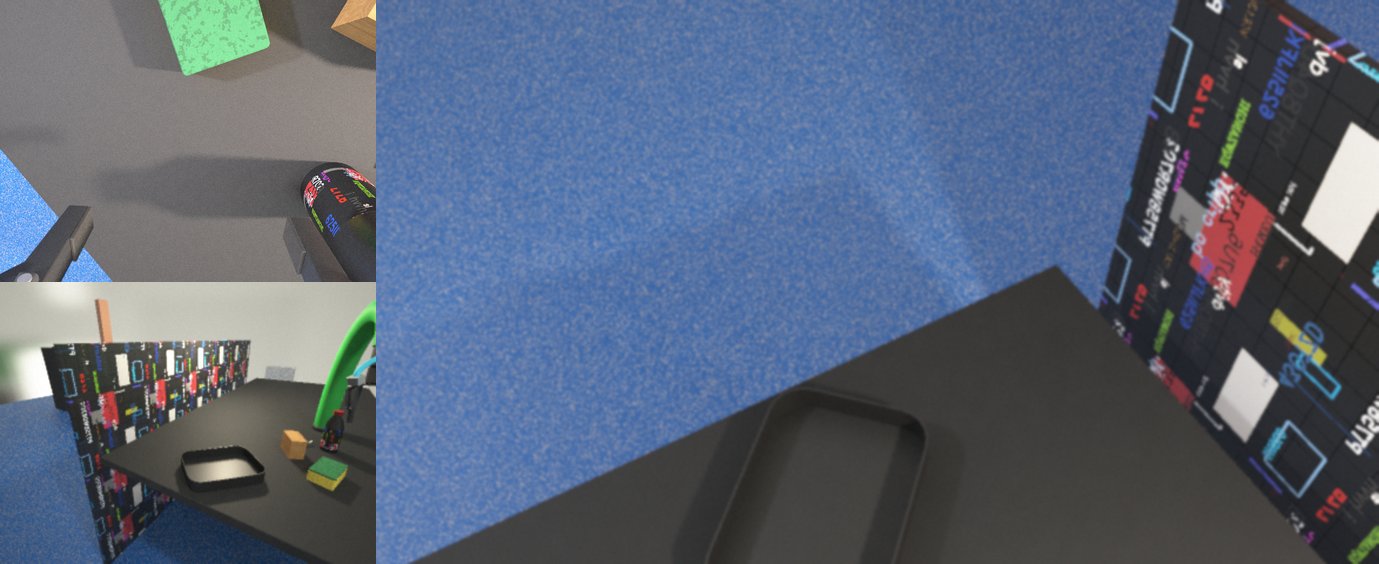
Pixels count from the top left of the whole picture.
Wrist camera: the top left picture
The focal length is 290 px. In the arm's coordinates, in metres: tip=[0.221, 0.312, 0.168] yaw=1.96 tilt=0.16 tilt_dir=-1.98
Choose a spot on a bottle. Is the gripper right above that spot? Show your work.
Bottle: pixel (344, 216)
Spot straight below the gripper: (209, 142)
Offset right in the picture ≈ 0.099 m
Offset up in the picture ≈ -0.019 m
Picture right, in the arm's axes = (cos(yaw), sin(yaw)) = (cos(1.96), sin(1.96)) = (-0.379, 0.925)
Picture up, in the arm's axes = (-sin(yaw), cos(yaw)) = (-0.925, -0.379)
Move = offset right · picture right + offset up · picture up = 0.099 · (-0.379, 0.925) + (-0.019) · (-0.925, -0.379) = (-0.020, 0.099) m
New position = tip + move = (0.221, 0.312) + (-0.020, 0.099) = (0.201, 0.411) m
Length of the move = √((-0.020)² + 0.099²) = 0.101 m
Lined up (within 0.02 m)? 0.101 ≥ 0.02, so no
